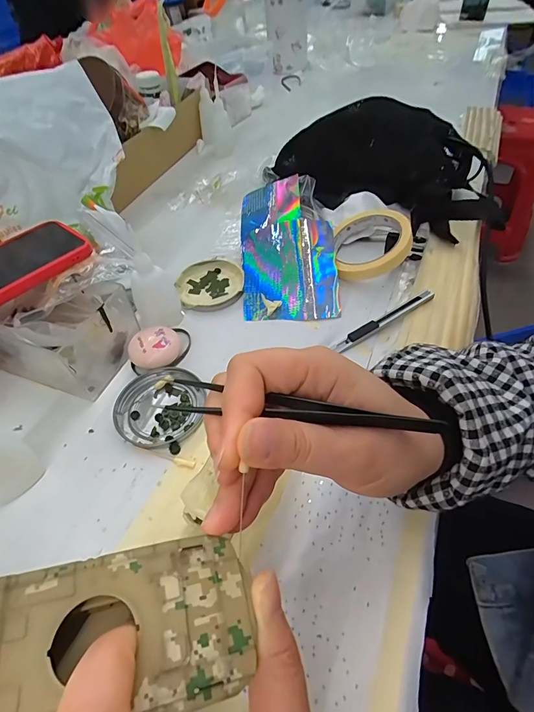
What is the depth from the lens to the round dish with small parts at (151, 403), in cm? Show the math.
Edge pixels: (114, 404), (204, 404)
Actual size across the view ~ 8.0 cm
Size in pixels = 204 - 114 = 90 px
Focal length ~ 380 px
Depth = focal length * actual size / size in pixels = 380 * 8.0 / 90 = 33.8 cm
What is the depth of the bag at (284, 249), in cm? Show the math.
Edge pixels: (288, 177), (294, 321)
Actual size across the view ~ 16.5 cm
Size in pixels = sqrt((294 - 288)**2 + (321 - 177)**2) = 144 px
Depth = focal length * actual size / size in pixels = 380 * 16.5 / 144 = 43.5 cm
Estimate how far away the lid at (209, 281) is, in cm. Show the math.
Edge pixels: (174, 284), (243, 284)
Actual size across the view ~ 7.9 cm
Size in pixels = 243 - 174 = 69 px
Depth = focal length * actual size / size in pixels = 380 * 7.9 / 69 = 43.5 cm
